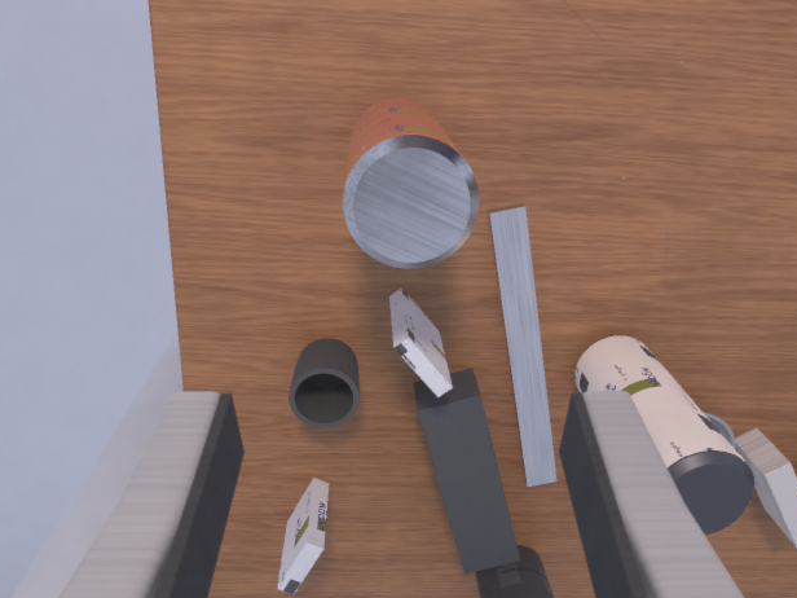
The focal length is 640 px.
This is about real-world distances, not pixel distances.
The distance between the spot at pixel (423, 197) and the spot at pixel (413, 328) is 128 mm.
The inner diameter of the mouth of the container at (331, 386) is 35 mm.
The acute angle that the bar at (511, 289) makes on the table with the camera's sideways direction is 79 deg.
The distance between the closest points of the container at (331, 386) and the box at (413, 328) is 41 mm.
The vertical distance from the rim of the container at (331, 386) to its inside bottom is 39 mm.
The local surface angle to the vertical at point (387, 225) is 90 deg.
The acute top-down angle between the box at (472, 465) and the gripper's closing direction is 76 deg.
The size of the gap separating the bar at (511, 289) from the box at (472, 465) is 18 mm.
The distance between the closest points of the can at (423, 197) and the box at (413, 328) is 61 mm.
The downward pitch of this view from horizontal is 67 deg.
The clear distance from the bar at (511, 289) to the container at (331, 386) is 98 mm.
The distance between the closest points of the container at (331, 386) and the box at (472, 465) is 37 mm.
